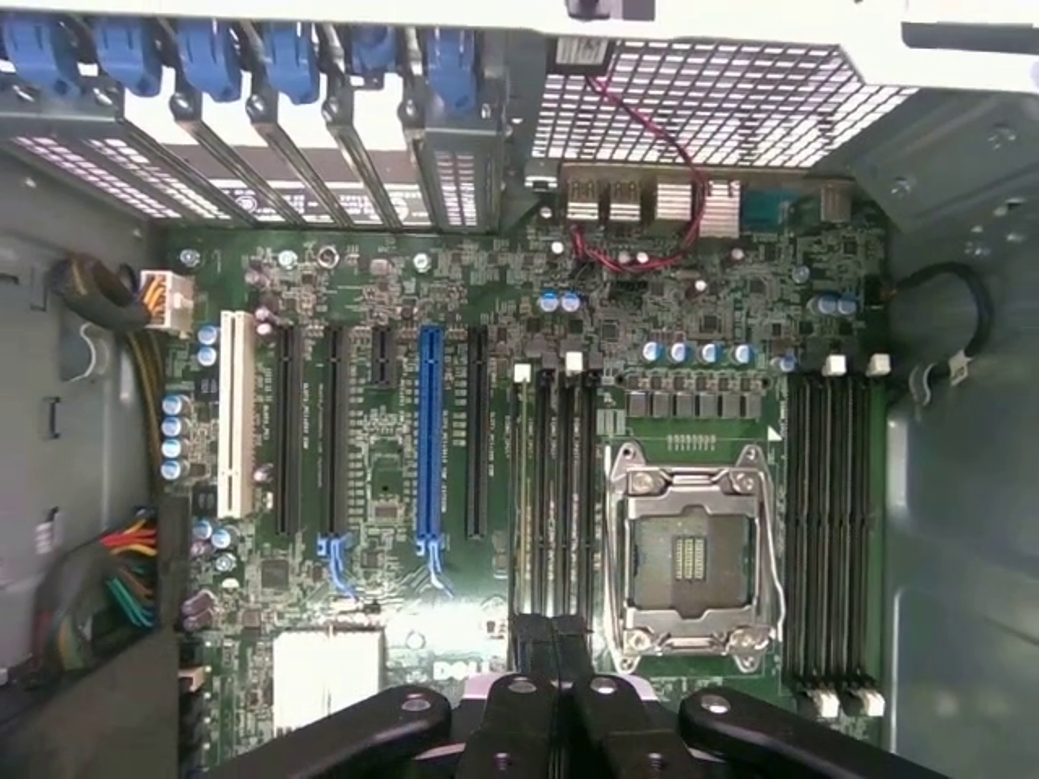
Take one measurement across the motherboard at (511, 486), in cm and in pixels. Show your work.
True size ≈ 30.9 cm
Edges: (191, 497), (881, 475)
Apparent size = √((881 - 191)² + (497 - 475)²) = 690 px
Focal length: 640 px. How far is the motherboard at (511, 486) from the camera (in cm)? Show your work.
Depth = focal length × true size / apparent size = 640 × 30.9 / 690 = 28.7 cm
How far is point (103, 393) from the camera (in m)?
0.246
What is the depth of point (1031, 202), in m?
0.201
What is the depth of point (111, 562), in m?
0.228
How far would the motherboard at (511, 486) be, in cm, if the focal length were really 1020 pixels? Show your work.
Depth = focal length × true size / apparent size = 1020 × 30.9 / 690 = 45.7 cm
